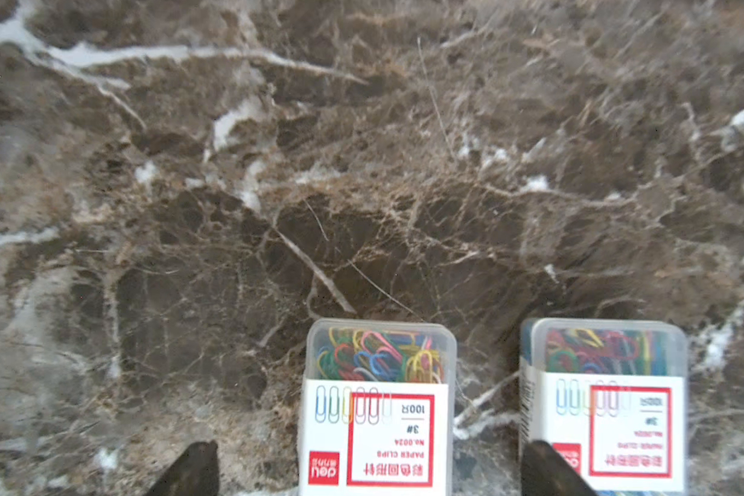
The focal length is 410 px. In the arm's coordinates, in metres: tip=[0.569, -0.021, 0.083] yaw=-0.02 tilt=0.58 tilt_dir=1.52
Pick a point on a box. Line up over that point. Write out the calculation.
Box: at (382, 367)
Going straight down, the gripper lands at: (365, 412)
Offset right in the picture ~ 0.006 m
Offset up in the picture ~ 0.013 m
Picture right, in the arm's axes = (cos(yaw), sin(yaw)) = (cos(-0.02), sin(-0.02)) = (1.000, -0.020)
Picture up, in the arm's axes = (-sin(yaw), cos(yaw)) = (0.020, 1.000)
Move = offset right * picture right + offset up * picture up = 0.006 * (1.000, -0.020) + 0.013 * (0.020, 1.000) = (0.006, 0.013) m
Target = tip + move = (0.569, -0.021) + (0.006, 0.013) = (0.575, -0.008) m
Length of the move = sqrt(0.006**2 + 0.013**2) = 0.014 m
Lined up before moving (within 0.02 m)? 0.014 < 0.02, so yes
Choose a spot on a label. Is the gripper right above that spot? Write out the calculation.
Label: at (374, 428)
Going straight down, the gripper lands at: (365, 412)
Offset right in the picture ~ 0.003 m
Offset up in the picture ~ -0.005 m
Picture right, in the arm's axes = (cos(yaw), sin(yaw)) = (cos(-0.02), sin(-0.02)) = (1.000, -0.020)
Picture up, in the arm's axes = (-sin(yaw), cos(yaw)) = (0.020, 1.000)
Move = offset right * picture right + offset up * picture up = 0.003 * (1.000, -0.020) + (-0.005) * (0.020, 1.000) = (0.003, -0.005) m
Target = tip + move = (0.569, -0.021) + (0.003, -0.005) = (0.572, -0.026) m
Length of the move = sqrt(0.003**2 + (-0.005)**2) = 0.006 m
Lined up (within 0.02 m)? 0.006 < 0.02, so yes
